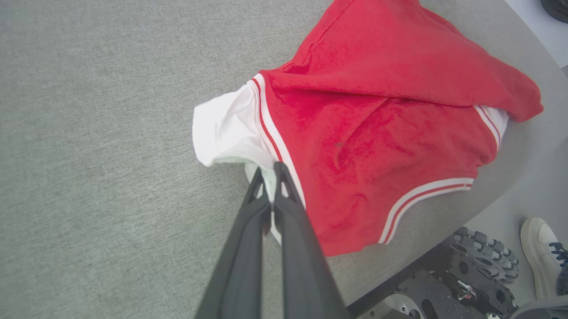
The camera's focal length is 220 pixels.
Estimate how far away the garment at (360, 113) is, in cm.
23.4
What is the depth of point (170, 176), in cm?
17.4
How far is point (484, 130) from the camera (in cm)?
25.5
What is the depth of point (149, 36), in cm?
21.0
